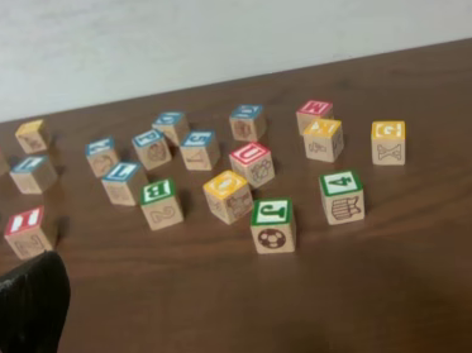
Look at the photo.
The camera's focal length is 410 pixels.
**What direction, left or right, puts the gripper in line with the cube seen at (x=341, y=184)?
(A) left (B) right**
(B) right

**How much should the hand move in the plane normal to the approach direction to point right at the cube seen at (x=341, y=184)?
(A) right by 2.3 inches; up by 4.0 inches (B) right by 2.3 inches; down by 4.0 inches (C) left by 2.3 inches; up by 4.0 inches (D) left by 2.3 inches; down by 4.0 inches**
(B) right by 2.3 inches; down by 4.0 inches

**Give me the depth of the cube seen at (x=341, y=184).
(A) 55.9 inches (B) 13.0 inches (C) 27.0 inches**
(B) 13.0 inches

